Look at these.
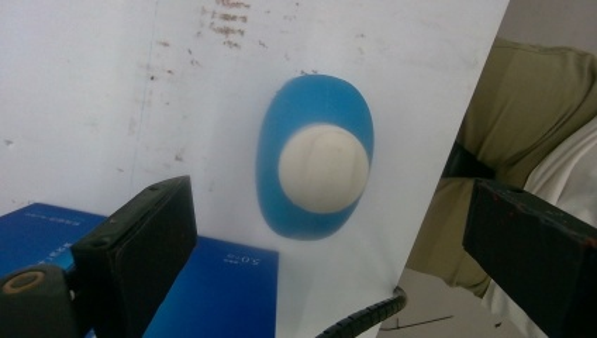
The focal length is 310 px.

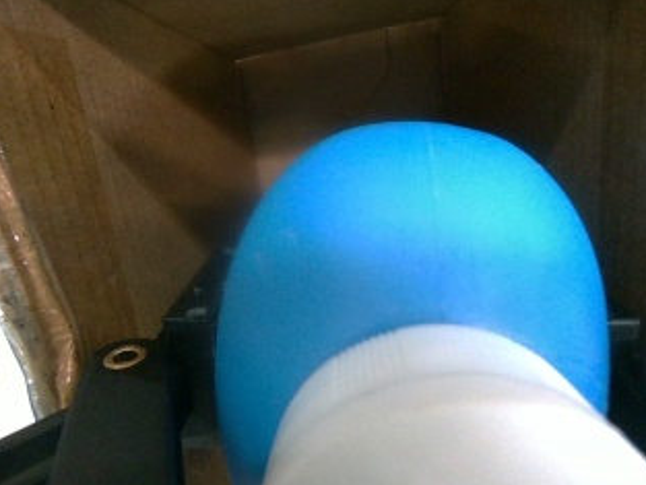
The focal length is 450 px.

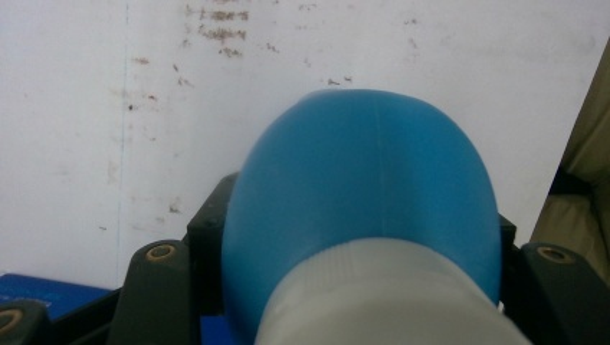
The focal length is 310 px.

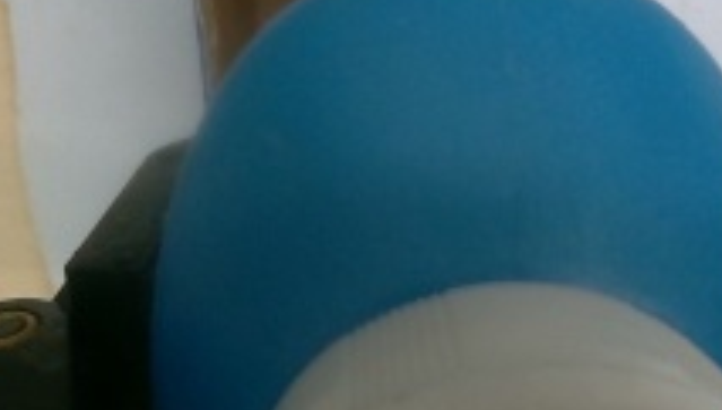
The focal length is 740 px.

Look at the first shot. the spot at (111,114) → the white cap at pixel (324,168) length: 10.3 inches
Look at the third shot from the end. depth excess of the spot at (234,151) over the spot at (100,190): 3.5 inches
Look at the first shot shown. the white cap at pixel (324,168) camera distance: 3.9 inches
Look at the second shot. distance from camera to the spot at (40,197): 2.7 inches
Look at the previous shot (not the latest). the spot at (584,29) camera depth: 7.5 inches
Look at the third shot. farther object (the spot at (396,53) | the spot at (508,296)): the spot at (396,53)
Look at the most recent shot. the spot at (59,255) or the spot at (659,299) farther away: the spot at (59,255)
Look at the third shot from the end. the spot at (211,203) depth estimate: 5.5 inches
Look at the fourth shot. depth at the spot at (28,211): 17.5 inches
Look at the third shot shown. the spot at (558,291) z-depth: 2.4 inches
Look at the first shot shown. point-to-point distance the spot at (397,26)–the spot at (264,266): 10.0 inches
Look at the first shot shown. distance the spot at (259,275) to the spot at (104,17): 10.4 inches
